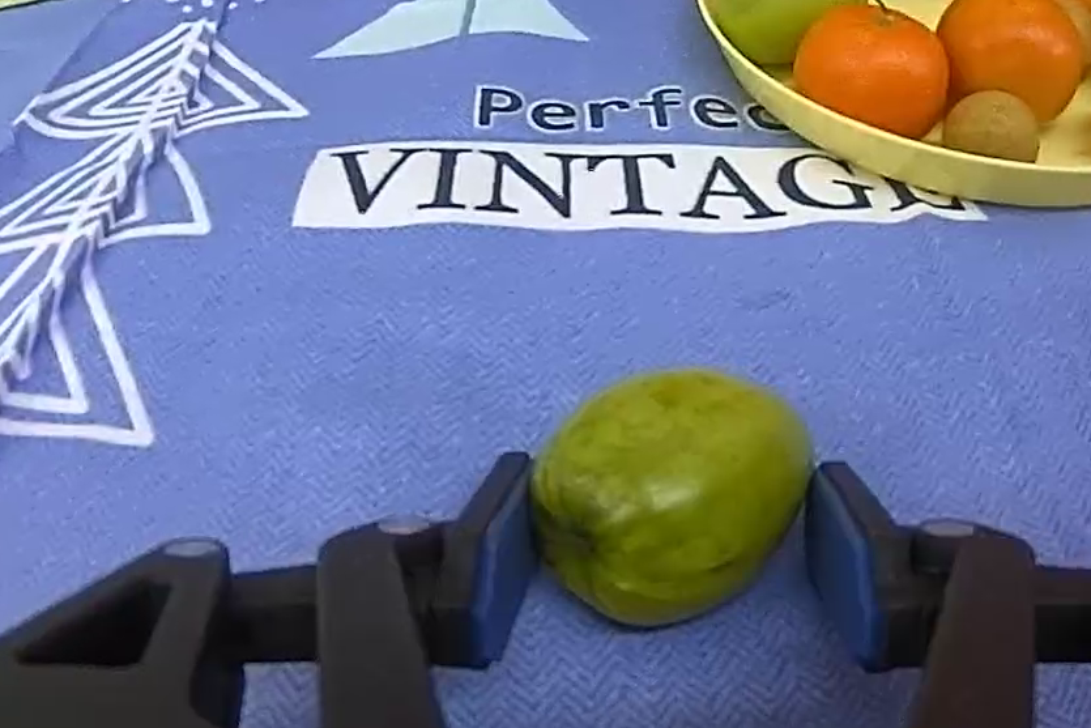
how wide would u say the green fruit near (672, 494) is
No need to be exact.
0.04 metres
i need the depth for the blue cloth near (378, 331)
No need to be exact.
0.20 metres
